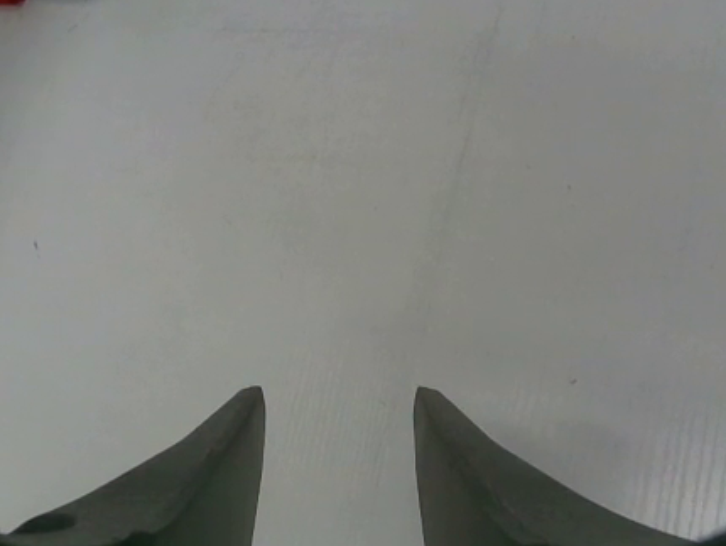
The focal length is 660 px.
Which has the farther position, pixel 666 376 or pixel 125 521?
pixel 666 376

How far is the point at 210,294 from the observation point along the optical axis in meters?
0.414

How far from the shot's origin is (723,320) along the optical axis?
0.319 metres

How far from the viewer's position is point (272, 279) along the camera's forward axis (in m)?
0.402

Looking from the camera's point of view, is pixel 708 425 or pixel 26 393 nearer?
pixel 708 425

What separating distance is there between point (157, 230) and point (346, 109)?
0.487ft

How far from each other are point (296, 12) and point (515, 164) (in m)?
0.191

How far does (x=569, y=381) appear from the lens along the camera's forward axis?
0.331 metres

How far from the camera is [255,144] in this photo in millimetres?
435

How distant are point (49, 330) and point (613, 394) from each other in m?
0.366

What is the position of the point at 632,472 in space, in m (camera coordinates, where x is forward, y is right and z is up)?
(0.310, 0.127, -0.094)

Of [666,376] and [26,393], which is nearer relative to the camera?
[666,376]

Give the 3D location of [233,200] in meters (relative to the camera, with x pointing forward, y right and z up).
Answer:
(0.427, -0.084, 0.047)

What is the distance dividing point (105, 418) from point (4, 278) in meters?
0.148

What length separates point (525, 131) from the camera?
0.381m

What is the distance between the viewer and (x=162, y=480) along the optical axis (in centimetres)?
8.8

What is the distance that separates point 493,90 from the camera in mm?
394

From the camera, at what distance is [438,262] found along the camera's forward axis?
0.372 meters

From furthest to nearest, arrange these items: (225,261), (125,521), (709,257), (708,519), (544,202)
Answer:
(225,261) → (544,202) → (709,257) → (708,519) → (125,521)

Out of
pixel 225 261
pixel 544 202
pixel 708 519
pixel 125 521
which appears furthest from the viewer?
pixel 225 261

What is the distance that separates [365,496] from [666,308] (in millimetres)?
180

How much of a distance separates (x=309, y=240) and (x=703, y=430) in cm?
23.3

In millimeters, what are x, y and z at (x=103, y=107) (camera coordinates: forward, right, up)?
(488, -192, 122)
